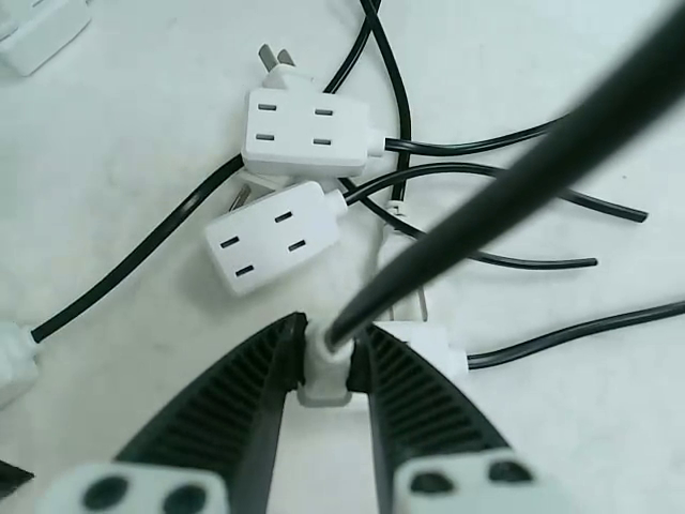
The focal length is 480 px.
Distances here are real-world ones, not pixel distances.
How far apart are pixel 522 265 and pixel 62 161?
0.684 ft

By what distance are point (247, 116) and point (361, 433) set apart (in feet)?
0.418

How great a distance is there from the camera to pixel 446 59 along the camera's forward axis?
231 millimetres

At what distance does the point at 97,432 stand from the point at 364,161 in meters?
0.146

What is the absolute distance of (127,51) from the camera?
241 millimetres

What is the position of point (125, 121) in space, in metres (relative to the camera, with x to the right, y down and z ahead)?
(-0.107, -0.064, 0.228)

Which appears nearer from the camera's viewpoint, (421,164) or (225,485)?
(225,485)

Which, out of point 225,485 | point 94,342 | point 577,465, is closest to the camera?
point 225,485

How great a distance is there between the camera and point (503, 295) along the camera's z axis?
0.637 ft

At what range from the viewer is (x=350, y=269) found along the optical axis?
0.200 meters

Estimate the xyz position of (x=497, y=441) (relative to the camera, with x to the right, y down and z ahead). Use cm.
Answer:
(2.5, 3.2, 8.3)

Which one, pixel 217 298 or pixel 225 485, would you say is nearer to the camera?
pixel 225 485

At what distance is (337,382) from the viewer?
5.01 inches

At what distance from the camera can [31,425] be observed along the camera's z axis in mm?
187

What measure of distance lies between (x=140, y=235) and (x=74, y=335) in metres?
0.048

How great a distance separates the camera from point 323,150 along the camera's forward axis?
0.610ft

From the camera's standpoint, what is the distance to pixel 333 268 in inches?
7.91
